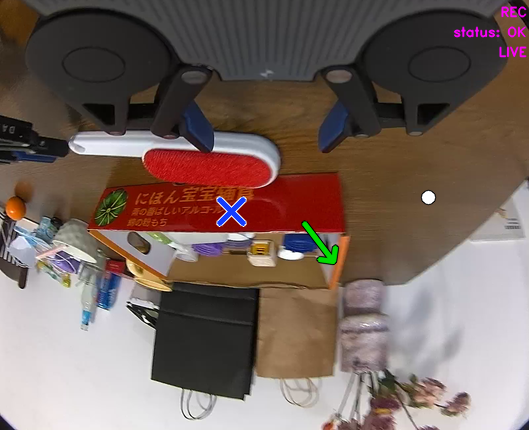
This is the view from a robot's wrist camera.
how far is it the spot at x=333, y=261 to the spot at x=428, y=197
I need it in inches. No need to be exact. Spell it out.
Six inches
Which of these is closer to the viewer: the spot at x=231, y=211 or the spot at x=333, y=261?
The spot at x=231, y=211
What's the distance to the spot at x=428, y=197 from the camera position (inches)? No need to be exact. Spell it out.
Eleven inches
